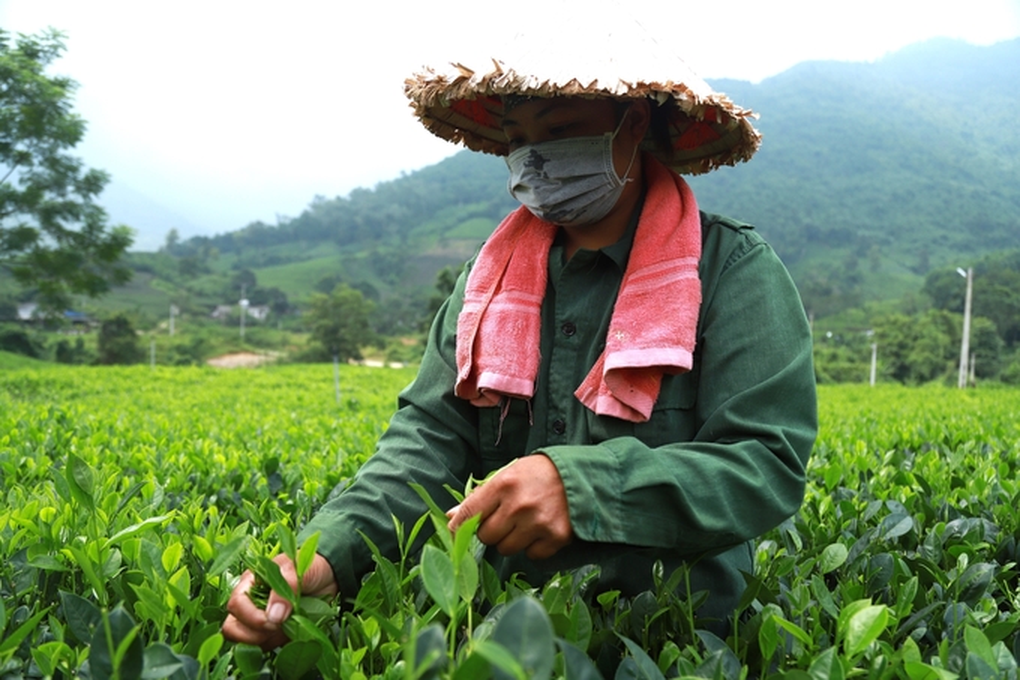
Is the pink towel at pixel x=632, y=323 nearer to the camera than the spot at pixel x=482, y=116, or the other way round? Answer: the pink towel at pixel x=632, y=323
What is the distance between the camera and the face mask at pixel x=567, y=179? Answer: The depth is 150.1 centimeters.
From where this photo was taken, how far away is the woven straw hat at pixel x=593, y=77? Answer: Depth: 137.6 centimeters.
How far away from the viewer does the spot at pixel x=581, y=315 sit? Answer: About 148.9 centimeters.
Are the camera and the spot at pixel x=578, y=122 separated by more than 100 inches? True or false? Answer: False
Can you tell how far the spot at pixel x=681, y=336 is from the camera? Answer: It's roughly 135.1 centimeters from the lens.
